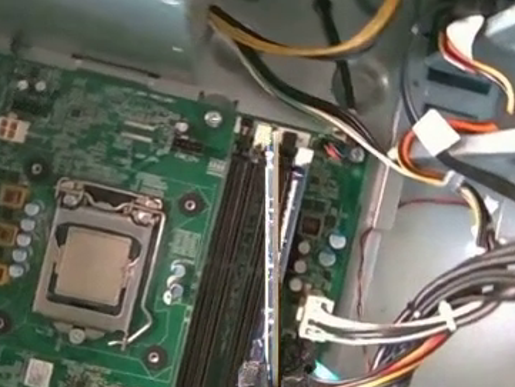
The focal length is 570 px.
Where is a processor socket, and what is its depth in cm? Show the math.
Pixel: (106, 229)
Edge pixels: (88, 331), (117, 190)
Size in the image = sqrt((117 - 88)**2 + (331 - 190)**2) = 144 px
True size ~ 6.8 cm
Depth = focal length * true size / size in the image = 570 * 6.8 / 144 = 26.9 cm
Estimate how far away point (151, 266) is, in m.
0.269
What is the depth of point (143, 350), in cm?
27.2
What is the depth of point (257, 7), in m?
0.290
